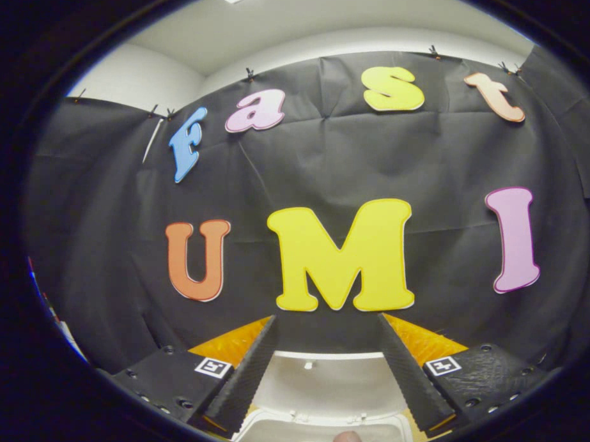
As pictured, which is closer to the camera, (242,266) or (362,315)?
(362,315)

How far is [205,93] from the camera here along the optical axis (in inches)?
31.02

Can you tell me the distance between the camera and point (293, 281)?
48.4 cm

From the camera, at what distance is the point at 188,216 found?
2.091 feet

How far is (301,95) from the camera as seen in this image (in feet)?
1.81

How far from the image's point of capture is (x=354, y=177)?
45.8 centimetres

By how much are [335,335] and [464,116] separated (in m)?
0.78

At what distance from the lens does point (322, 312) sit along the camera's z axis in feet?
1.50

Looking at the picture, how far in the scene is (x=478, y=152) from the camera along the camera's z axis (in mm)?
336

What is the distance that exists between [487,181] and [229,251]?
72.7 centimetres

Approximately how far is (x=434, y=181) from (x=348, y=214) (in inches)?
9.03

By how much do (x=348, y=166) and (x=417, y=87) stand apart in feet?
1.30

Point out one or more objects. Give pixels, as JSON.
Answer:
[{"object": "lid", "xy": [326, 383]}]

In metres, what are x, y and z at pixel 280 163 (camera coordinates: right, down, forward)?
(-0.042, -0.176, 0.532)

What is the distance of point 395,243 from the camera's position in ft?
1.33

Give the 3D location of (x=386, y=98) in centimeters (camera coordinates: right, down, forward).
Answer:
(24.1, -41.0, 44.2)

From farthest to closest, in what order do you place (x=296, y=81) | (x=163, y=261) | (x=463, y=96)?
1. (x=163, y=261)
2. (x=296, y=81)
3. (x=463, y=96)

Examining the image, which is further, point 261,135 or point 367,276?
point 261,135
